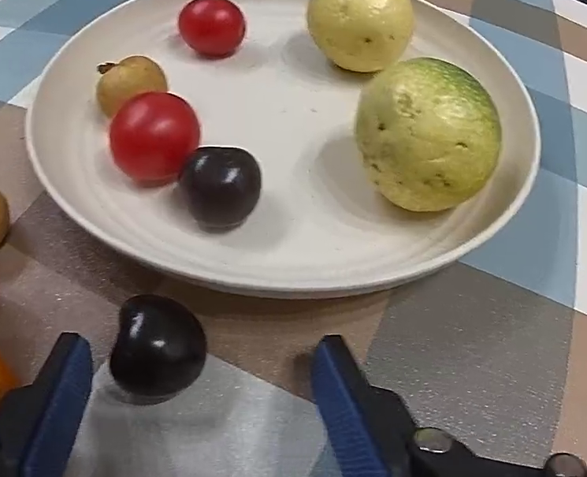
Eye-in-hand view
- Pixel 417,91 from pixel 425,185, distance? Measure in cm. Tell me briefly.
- About 2.9 cm.
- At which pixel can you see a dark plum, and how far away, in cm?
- 157,349, 11.7 cm
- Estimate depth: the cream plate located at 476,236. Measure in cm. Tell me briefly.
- Close to 13.5 cm.
